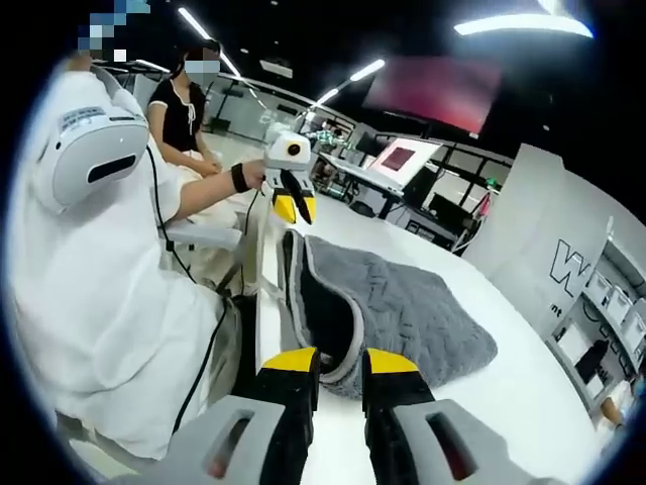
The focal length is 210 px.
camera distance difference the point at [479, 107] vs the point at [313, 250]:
17.9 centimeters
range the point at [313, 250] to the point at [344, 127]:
584.8 centimeters
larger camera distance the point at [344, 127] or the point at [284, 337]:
The point at [344, 127]
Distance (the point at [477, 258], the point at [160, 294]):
297.2 centimeters
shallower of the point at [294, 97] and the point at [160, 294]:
The point at [160, 294]
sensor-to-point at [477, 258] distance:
232.7 centimeters
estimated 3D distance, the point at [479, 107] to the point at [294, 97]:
590.8 centimeters
